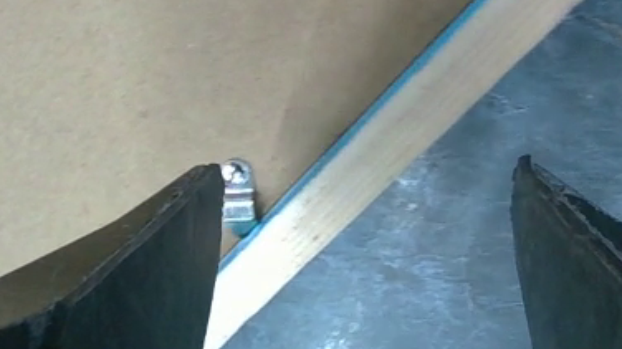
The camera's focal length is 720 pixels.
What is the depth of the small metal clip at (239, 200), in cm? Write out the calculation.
Actual size: about 2.0 cm
Edges: (238, 159), (240, 235)
Size in pixels = sqrt((240 - 238)^2 + (235 - 159)^2) = 76 px
Distance from the camera = focal length * actual size / size in pixels = 720 * 2.0 / 76 = 18.9 cm
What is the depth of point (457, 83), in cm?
15.4
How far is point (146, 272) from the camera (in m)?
0.10
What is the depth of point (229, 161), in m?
0.18
